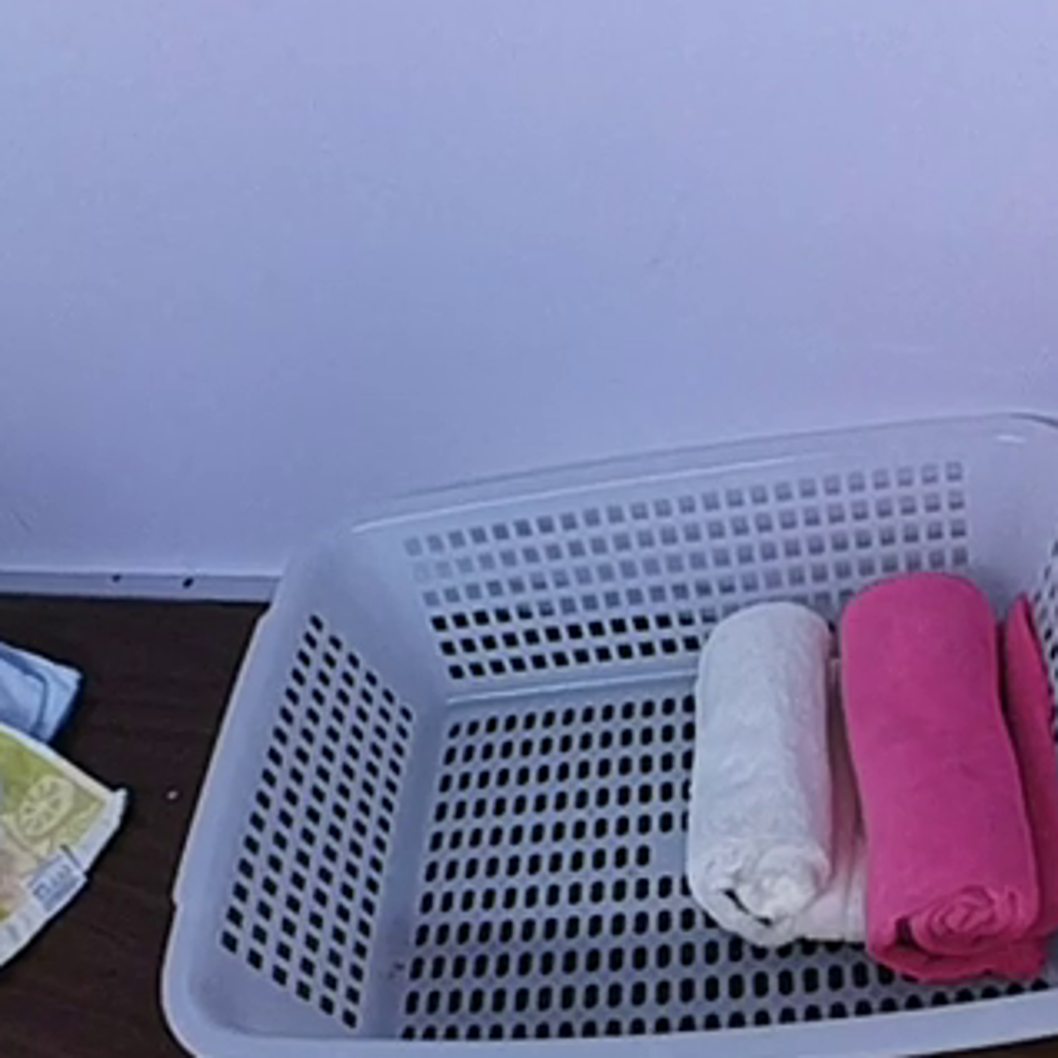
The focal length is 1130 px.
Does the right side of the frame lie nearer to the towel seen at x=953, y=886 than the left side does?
yes

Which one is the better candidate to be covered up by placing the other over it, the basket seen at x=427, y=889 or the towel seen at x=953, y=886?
the towel

